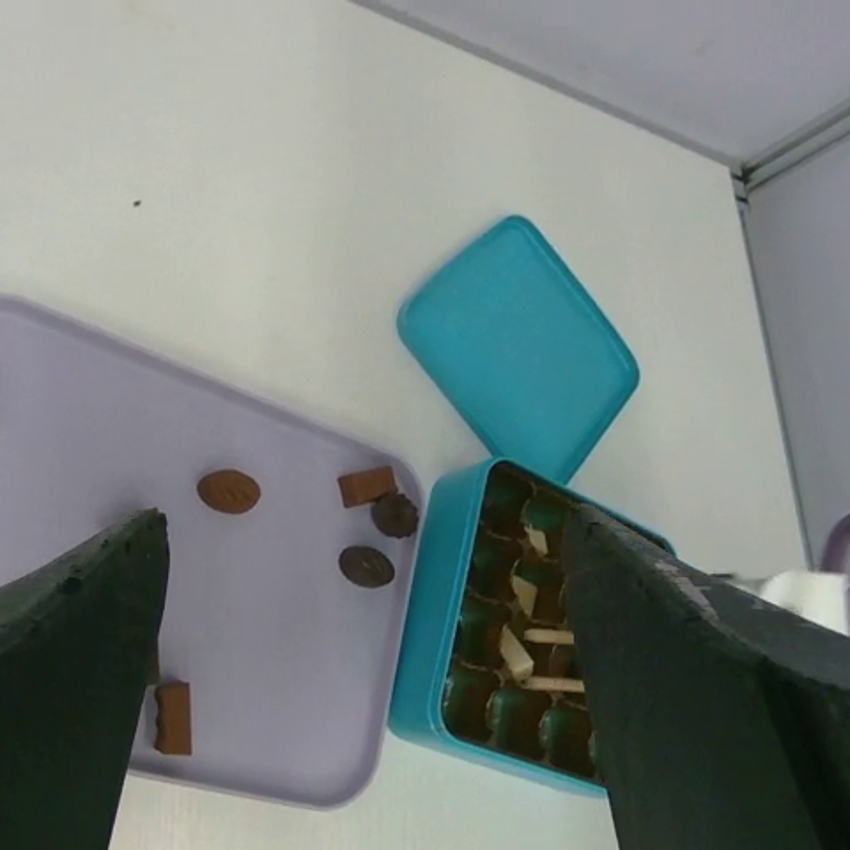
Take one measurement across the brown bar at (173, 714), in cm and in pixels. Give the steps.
Real span ≈ 3.6 cm
Opposite edges: (173, 682), (173, 755)
Span in pixels = 755 - 682 = 73 px
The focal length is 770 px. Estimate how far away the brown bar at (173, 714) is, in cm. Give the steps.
Depth = focal length · real span / span in pixels = 770 · 3.6 / 73 = 38.0 cm
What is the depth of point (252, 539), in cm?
45.6
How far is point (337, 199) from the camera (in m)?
0.56
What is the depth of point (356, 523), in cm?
49.4
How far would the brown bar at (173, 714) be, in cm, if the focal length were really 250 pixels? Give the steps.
Depth = focal length · real span / span in pixels = 250 · 3.6 / 73 = 12.3 cm
